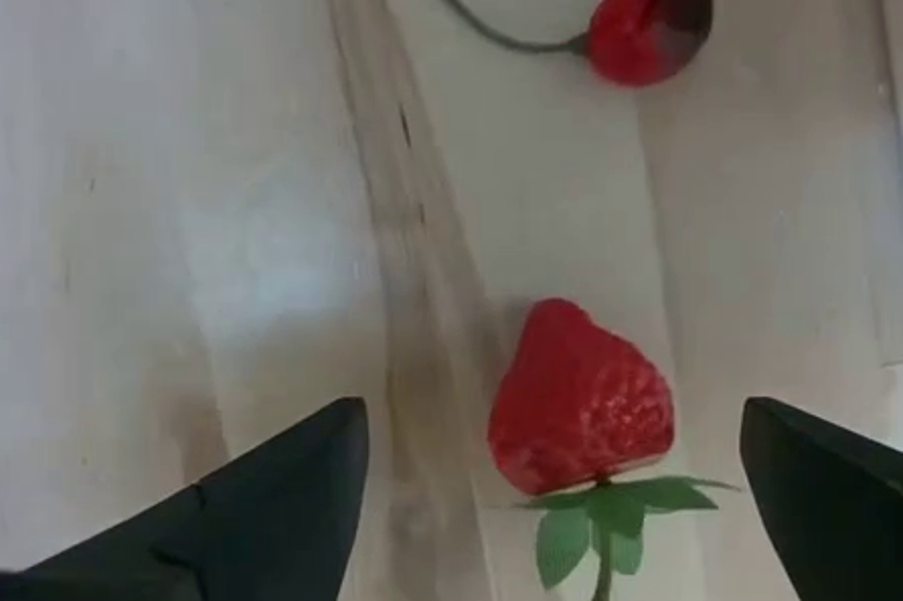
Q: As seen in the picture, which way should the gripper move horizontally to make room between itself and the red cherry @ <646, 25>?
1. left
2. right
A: 1.
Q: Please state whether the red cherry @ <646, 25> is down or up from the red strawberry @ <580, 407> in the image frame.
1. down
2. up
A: 2.
